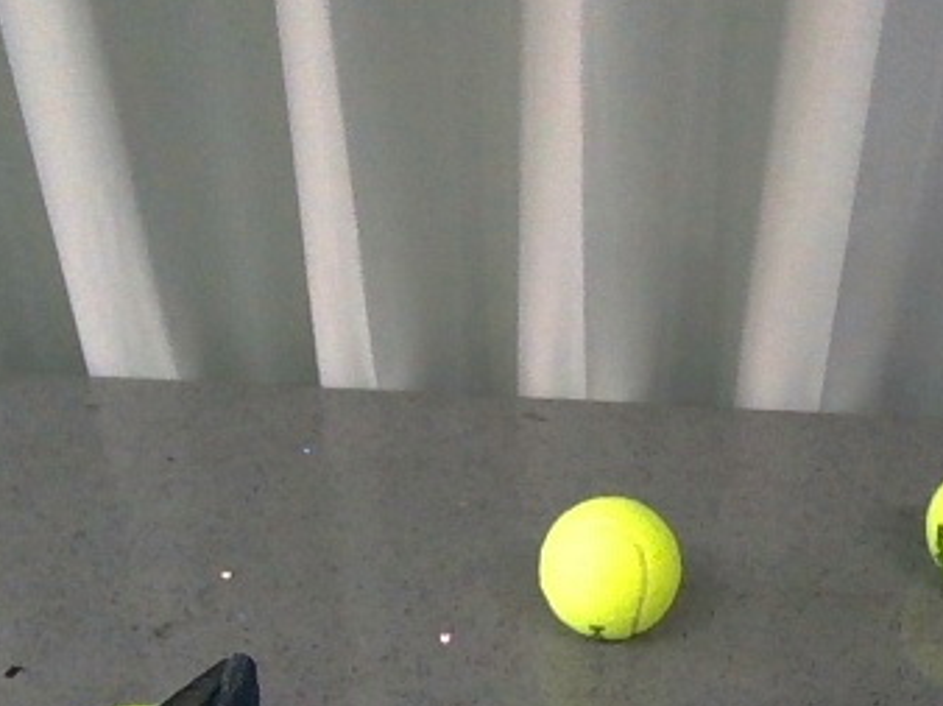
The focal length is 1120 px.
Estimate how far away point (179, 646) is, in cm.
51.8
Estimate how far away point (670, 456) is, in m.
0.692
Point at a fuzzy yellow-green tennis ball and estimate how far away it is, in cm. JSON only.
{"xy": [609, 565], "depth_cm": 50.9}
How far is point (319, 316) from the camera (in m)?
0.721
